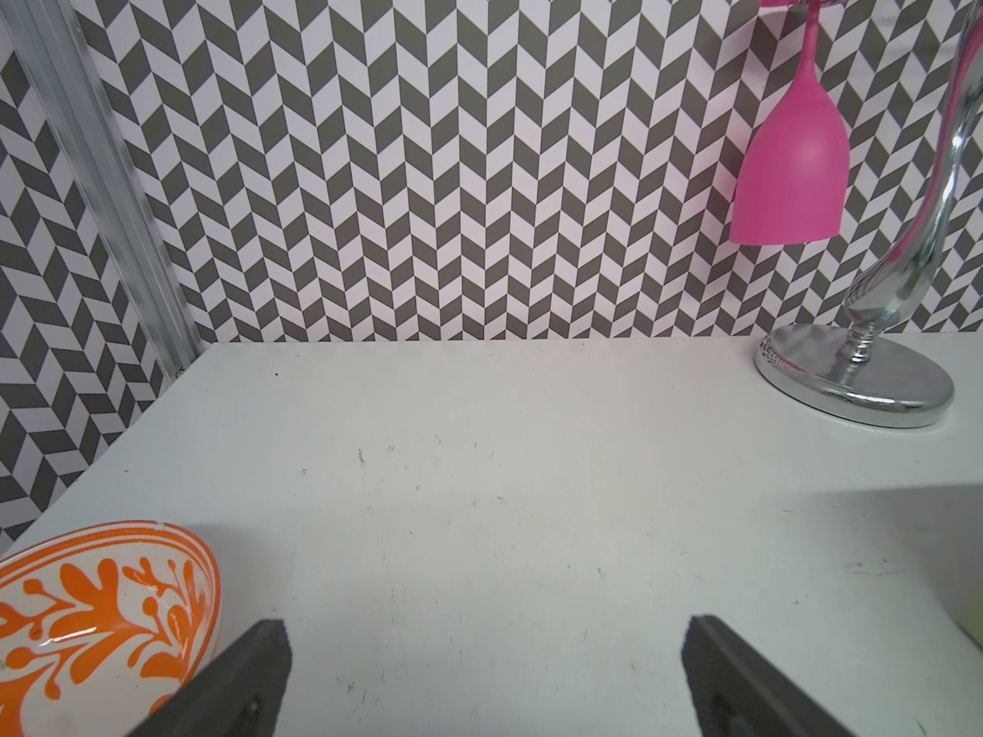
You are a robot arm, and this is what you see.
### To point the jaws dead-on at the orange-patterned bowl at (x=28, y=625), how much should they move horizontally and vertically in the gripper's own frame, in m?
left by 0.202, down by 0.089

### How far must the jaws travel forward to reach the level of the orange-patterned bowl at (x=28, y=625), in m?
0.064

